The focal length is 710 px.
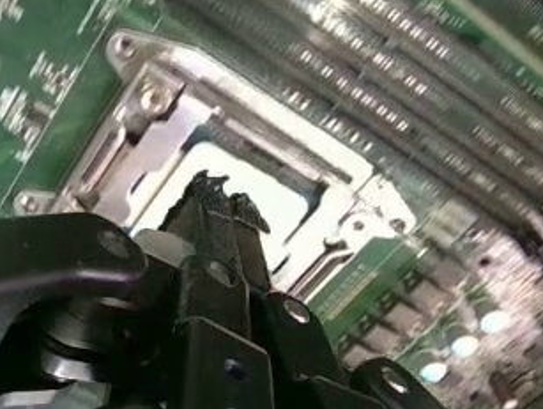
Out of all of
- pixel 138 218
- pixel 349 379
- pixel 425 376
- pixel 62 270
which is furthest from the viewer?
pixel 425 376

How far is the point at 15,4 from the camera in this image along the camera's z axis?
0.17 m

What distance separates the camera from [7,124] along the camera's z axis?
18.9 cm

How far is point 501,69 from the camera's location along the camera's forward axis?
0.19m

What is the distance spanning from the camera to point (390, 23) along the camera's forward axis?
0.18 meters

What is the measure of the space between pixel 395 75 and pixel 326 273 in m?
0.06

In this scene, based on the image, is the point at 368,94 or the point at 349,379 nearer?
the point at 349,379

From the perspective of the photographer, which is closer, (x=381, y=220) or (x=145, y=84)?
(x=145, y=84)

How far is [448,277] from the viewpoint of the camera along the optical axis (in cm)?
22.3

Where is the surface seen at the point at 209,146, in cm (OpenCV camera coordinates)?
(-1.7, -1.5, 18.9)

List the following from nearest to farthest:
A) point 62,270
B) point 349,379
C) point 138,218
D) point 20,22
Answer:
point 62,270, point 349,379, point 20,22, point 138,218

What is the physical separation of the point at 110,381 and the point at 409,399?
49 millimetres

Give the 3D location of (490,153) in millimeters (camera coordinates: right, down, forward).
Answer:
(59, -13, 204)

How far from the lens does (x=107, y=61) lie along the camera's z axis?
18.4 cm

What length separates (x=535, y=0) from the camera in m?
0.18

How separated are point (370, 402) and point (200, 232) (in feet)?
0.17

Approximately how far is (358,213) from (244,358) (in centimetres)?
11.6

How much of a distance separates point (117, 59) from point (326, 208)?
7.1 centimetres

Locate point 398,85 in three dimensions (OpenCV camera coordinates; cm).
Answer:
(3.2, -3.0, 19.3)

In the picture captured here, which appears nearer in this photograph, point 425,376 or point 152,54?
point 152,54

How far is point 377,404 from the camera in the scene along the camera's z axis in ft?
0.34

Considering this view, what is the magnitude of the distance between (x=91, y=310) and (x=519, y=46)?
137 mm

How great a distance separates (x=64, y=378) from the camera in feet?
0.34
